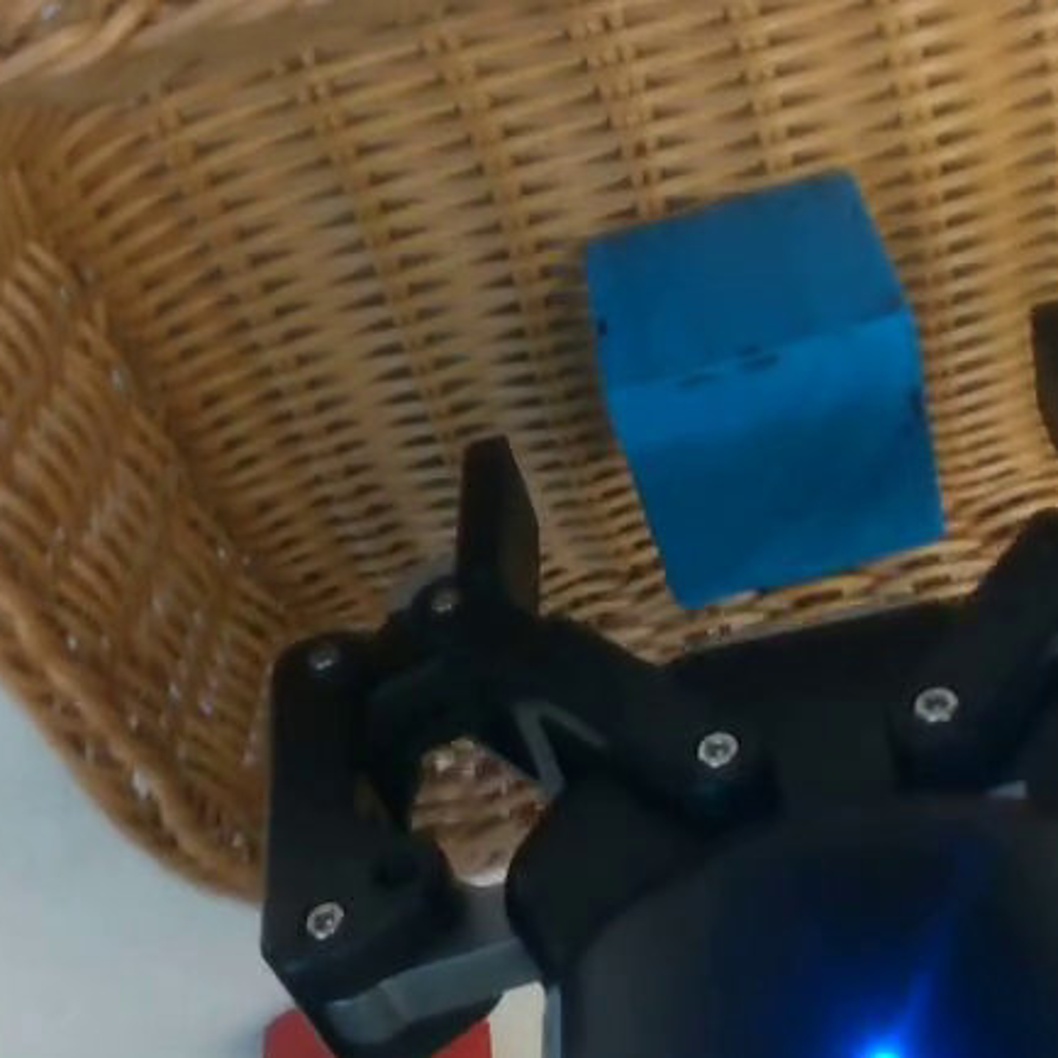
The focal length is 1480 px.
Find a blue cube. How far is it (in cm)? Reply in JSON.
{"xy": [766, 386], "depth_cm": 24.2}
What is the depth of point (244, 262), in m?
0.275
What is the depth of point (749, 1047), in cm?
10.7
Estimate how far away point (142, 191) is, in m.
0.265
